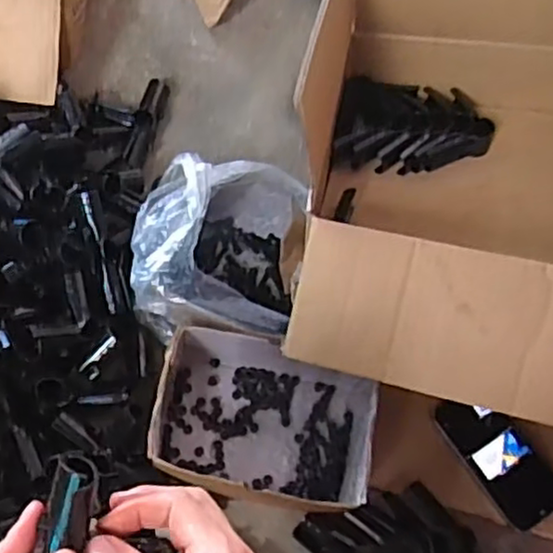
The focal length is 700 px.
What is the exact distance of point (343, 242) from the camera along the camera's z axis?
66.8 cm

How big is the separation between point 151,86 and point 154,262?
1.028 feet

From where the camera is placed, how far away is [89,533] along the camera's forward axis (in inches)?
14.42

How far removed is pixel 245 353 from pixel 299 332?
134 mm

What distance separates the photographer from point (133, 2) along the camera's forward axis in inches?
39.11

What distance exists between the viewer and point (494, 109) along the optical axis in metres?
0.877

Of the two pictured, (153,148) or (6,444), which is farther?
(153,148)

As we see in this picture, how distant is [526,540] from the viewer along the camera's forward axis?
2.431ft

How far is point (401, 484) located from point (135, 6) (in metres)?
0.735

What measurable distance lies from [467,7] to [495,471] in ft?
1.649

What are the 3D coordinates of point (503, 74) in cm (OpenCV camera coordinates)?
(26.0, -23.5, 85.6)

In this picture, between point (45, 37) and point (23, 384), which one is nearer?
point (23, 384)

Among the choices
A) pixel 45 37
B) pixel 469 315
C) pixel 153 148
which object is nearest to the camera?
pixel 469 315

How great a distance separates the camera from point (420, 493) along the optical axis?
2.417 ft

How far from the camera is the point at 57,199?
0.723 m

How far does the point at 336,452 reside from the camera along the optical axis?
2.467 feet

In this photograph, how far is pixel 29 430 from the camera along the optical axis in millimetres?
681

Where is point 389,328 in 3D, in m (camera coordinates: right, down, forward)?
(0.102, 0.049, 0.662)

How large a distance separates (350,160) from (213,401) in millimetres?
317

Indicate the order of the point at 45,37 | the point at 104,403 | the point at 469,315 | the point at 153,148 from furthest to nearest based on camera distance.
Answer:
the point at 153,148 > the point at 45,37 > the point at 104,403 > the point at 469,315

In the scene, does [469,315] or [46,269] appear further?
[46,269]

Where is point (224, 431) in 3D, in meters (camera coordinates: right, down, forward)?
(-0.059, 0.168, 0.749)

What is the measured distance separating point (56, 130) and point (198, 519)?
60.6 centimetres
